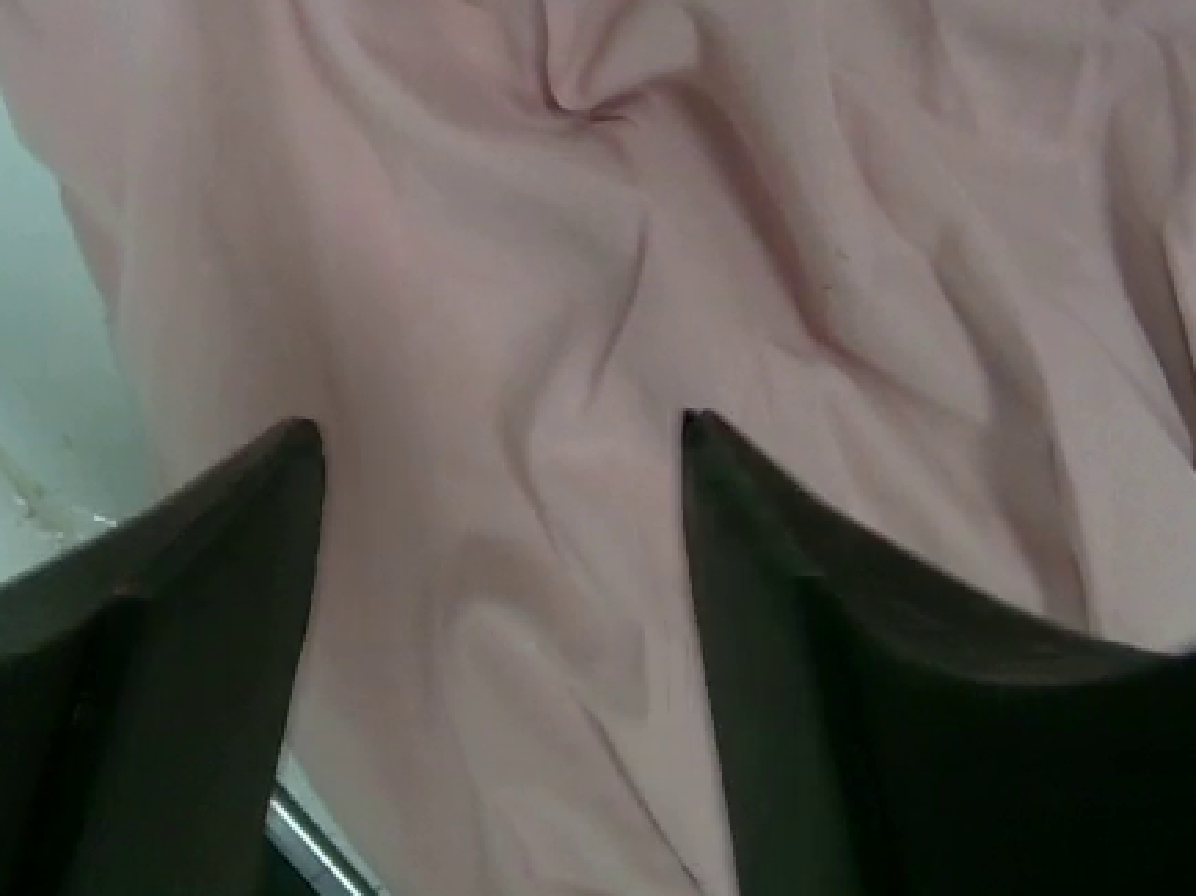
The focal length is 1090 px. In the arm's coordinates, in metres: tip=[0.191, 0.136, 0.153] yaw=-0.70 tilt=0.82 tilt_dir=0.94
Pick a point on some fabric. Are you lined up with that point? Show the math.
Fabric: at (861, 42)
Where the gripper would land if lowered vertically: (561, 346)
Error right in the image ≈ 0.068 m
Error up in the image ≈ 0.067 m
Image right, in the arm's axes = (cos(yaw), sin(yaw)) = (cos(-0.70), sin(-0.70)) = (0.765, -0.644)
Image up, in the arm's axes = (-sin(yaw), cos(yaw)) = (0.644, 0.765)
Move = error right × image right + error up × image up = 0.068 × (0.765, -0.644) + 0.067 × (0.644, 0.765) = (0.095, 0.007) m
New position = tip + move = (0.191, 0.136) + (0.095, 0.007) = (0.286, 0.143) m
Length of the move = √(0.095² + 0.007²) = 0.095 m
Lined up (within 0.02 m)? 0.095 ≥ 0.02, so no
